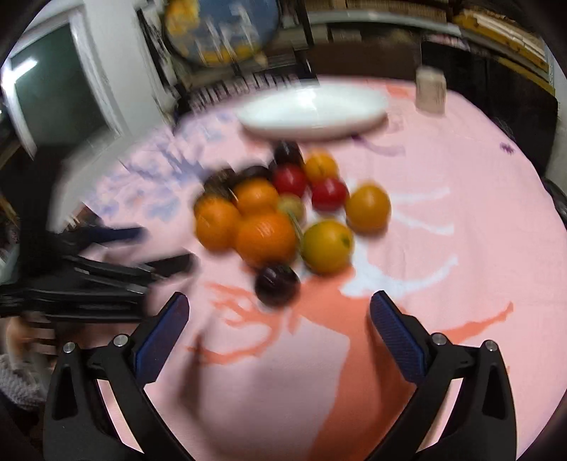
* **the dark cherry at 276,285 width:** 2.6 cm.
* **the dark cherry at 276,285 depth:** 12.5 cm.
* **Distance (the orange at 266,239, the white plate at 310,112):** 30.9 cm.
